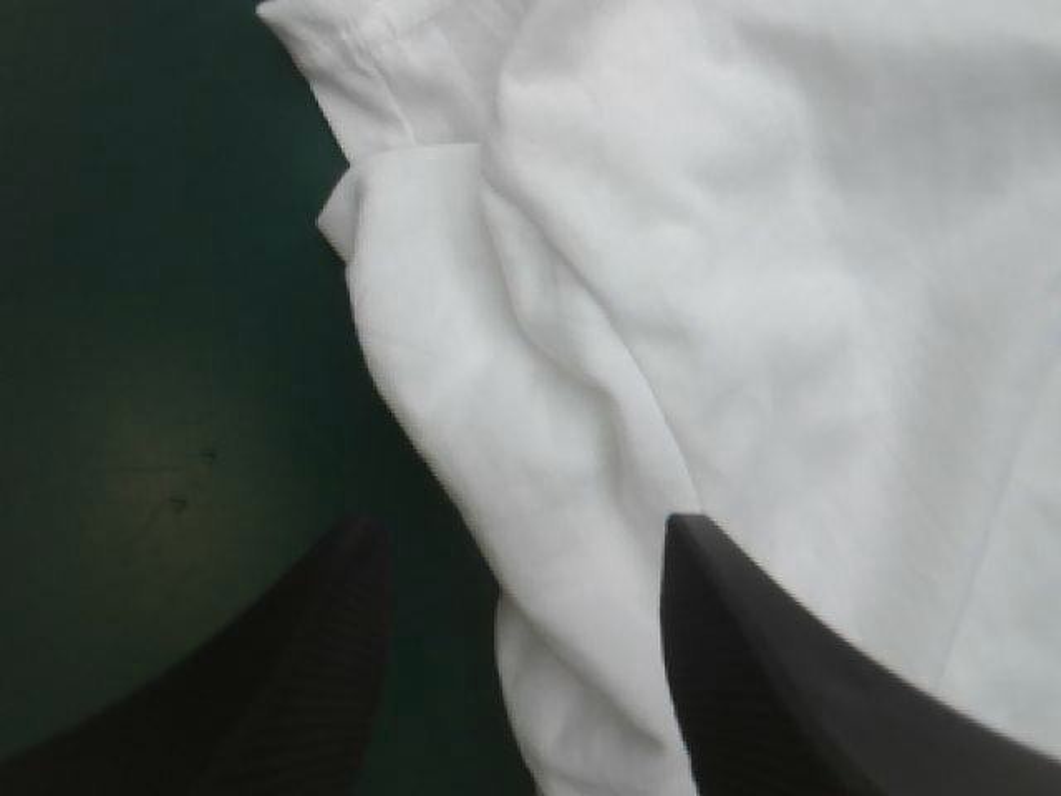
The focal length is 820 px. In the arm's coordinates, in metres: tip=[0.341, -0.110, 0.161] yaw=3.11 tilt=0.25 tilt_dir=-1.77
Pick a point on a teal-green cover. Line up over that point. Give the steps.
Teal-green cover: pixel (151, 332)
Going straight down, the gripper lands at: (514, 434)
Gap right in the image ≈ -0.093 m
Gap up in the image ≈ 0.029 m
Image right, in the arm's axes = (cos(yaw), sin(yaw)) = (cos(3.11), sin(3.11)) = (-1.000, 0.032)
Image up, in the arm's axes = (-sin(yaw), cos(yaw)) = (-0.032, -1.000)
Move = gap right × image right + gap up × image up = -0.093 × (-1.000, 0.032) + 0.029 × (-0.032, -1.000) = (0.092, -0.032) m
Target = tip + move = (0.341, -0.110) + (0.092, -0.032) = (0.433, -0.142) m
Distance to move = √(0.092² + (-0.032)²) = 0.097 m
Already lined up (within 0.02 m)? 0.097 ≥ 0.02, so no
